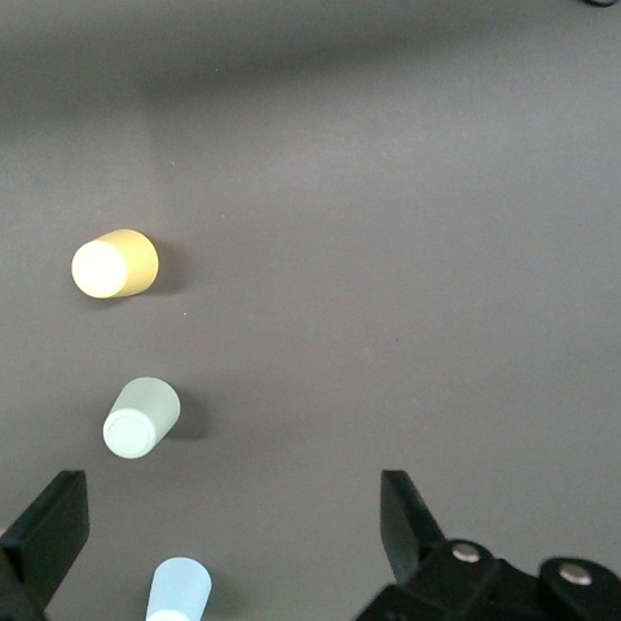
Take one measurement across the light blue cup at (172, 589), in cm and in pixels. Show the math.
Real span: about 7.0 cm
Opposite edges: (152, 587), (208, 594)
Apparent span = sqrt((208 - 152)^2 + (594 - 587)^2) = 56 px
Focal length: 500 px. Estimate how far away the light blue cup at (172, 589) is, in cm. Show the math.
Depth = focal length * real span / apparent span = 500 * 7.0 / 56 = 62.5 cm
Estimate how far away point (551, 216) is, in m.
0.557
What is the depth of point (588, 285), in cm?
57.0
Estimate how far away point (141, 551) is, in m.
0.644
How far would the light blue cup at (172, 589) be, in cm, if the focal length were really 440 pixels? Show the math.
Depth = focal length * real span / apparent span = 440 * 7.0 / 56 = 55.0 cm
